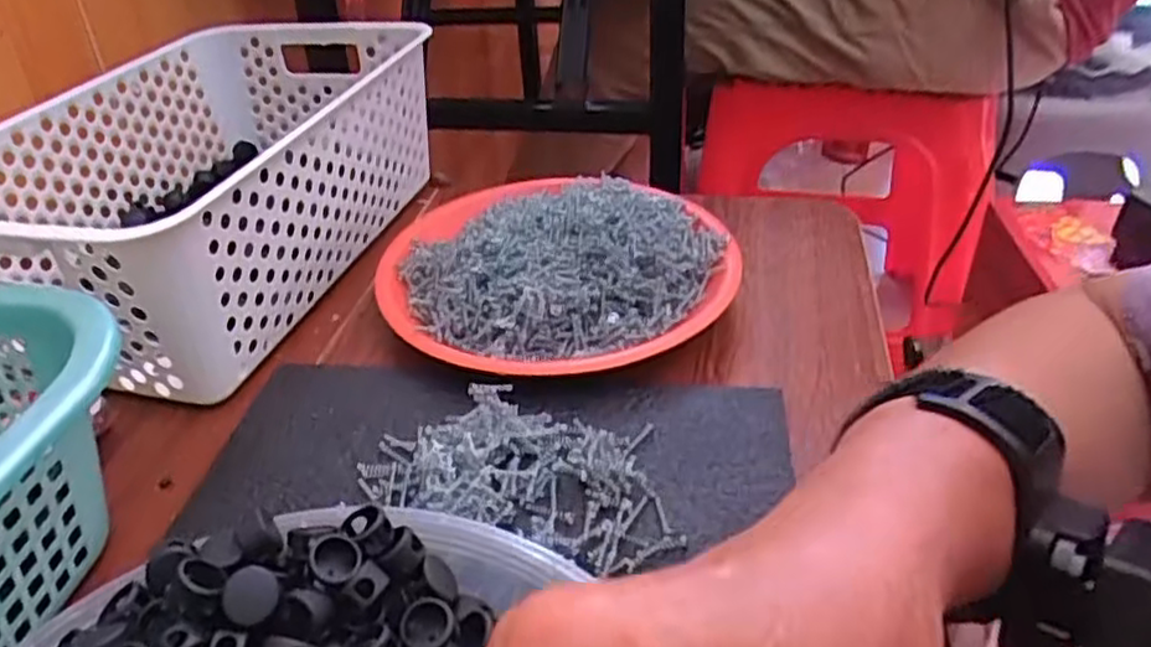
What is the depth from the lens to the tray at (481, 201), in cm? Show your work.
Edge pixels: (374, 276), (742, 276)
Physical size parallel to the image plane ~ 20.5 cm
Size in pixels = 742 - 374 = 368 px
Focal length ~ 810 px
Depth = focal length * physical size / size in pixels = 810 * 20.5 / 368 = 45.1 cm
